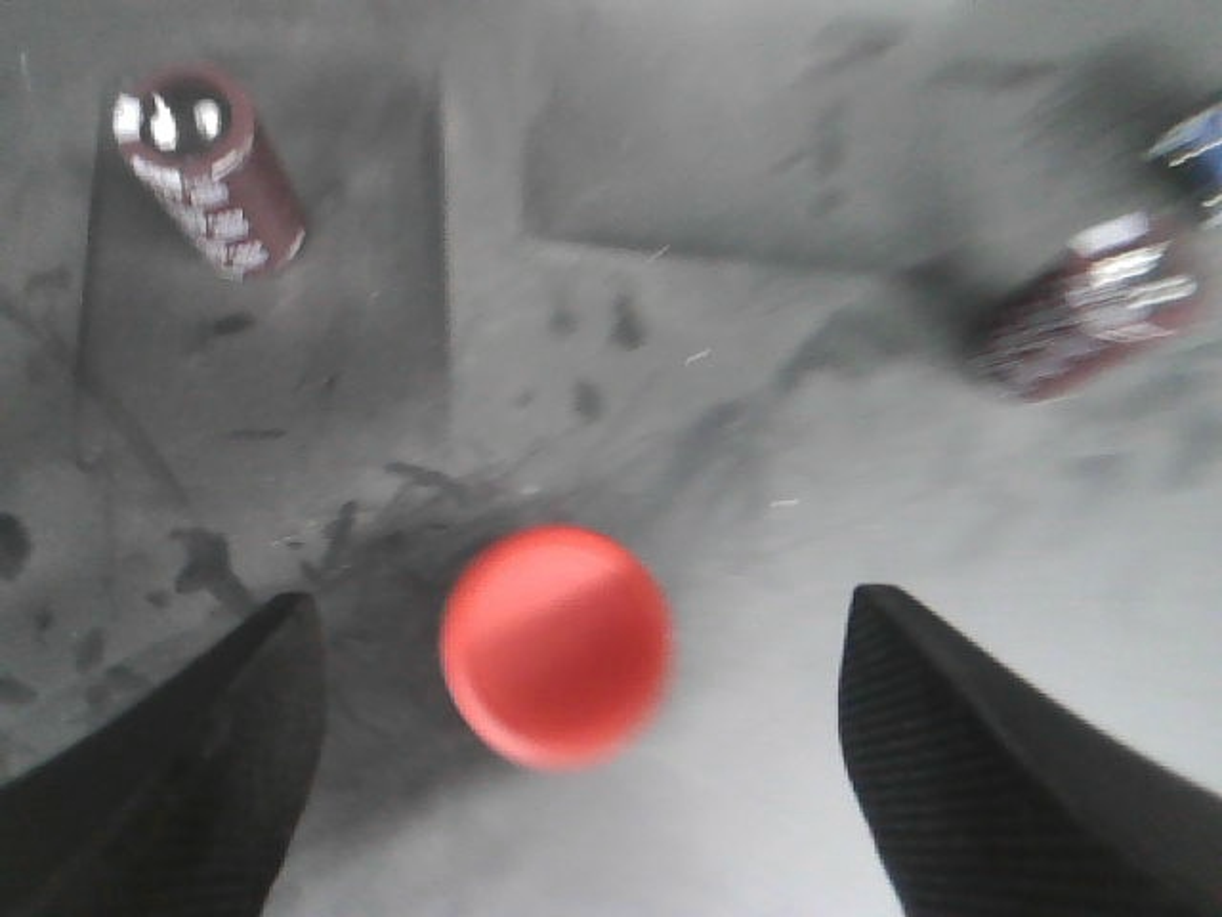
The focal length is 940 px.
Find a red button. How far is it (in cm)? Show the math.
Location: (558, 619)
Endpoints: (555, 526), (555, 768)
Apparent span = 768 - 526 = 242 px
True span ~ 4.0 cm
Depth = focal length * true span / apparent span = 940 * 4.0 / 242 = 15.5 cm
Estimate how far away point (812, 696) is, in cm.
23.2
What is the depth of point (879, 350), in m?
0.260
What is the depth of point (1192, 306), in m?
0.212
